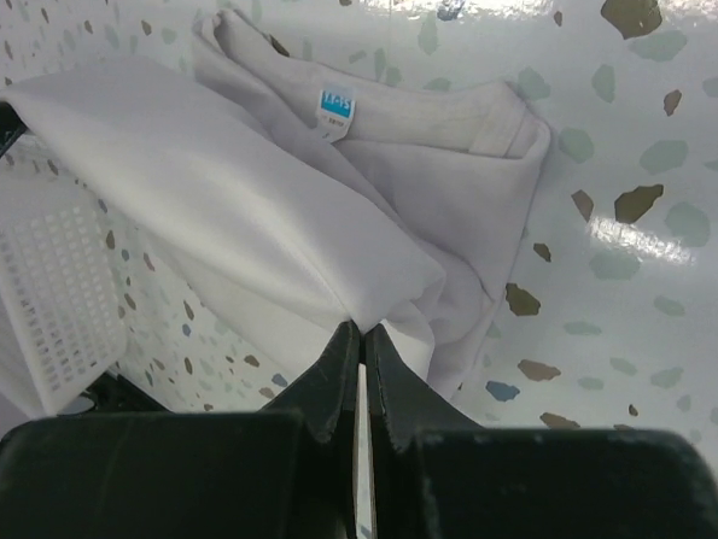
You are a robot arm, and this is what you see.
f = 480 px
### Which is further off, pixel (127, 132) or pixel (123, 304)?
pixel (123, 304)

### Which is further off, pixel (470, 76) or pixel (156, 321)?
pixel (156, 321)

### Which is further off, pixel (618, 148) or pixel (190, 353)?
pixel (190, 353)

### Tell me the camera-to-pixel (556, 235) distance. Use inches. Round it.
8 inches

